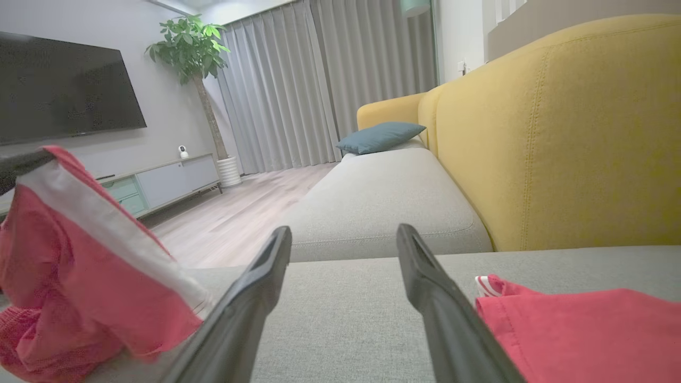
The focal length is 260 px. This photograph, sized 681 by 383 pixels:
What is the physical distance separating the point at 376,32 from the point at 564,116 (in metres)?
3.522

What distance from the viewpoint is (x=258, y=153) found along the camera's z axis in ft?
13.241

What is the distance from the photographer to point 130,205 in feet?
6.850

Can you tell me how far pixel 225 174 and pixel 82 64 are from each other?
1.657 m

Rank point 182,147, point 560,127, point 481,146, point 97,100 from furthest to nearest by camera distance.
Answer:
point 182,147 > point 97,100 > point 481,146 > point 560,127

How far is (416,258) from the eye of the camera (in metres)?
0.088

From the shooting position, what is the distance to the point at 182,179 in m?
2.619

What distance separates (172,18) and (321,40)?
178.7 cm

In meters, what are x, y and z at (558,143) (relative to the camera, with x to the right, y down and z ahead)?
(0.339, -0.108, 0.398)

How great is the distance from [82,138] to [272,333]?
2792mm

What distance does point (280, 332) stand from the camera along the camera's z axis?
293 millimetres

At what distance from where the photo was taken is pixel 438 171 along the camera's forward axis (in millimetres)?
958

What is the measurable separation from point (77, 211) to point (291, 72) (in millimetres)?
3856

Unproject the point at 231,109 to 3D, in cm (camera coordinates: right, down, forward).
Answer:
(-161.4, -151.8, 384.3)

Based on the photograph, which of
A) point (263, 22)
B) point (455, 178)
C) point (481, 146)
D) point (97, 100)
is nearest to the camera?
point (481, 146)

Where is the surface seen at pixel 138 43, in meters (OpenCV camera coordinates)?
(-2.073, -1.730, 2.572)

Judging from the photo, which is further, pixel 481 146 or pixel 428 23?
pixel 428 23

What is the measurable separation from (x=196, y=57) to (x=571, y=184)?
12.248ft

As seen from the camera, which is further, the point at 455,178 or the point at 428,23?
the point at 428,23

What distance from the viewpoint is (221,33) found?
3.461 meters

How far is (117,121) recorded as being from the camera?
2268 mm

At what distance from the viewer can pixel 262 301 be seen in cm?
7.8

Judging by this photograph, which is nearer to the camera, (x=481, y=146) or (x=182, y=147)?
(x=481, y=146)
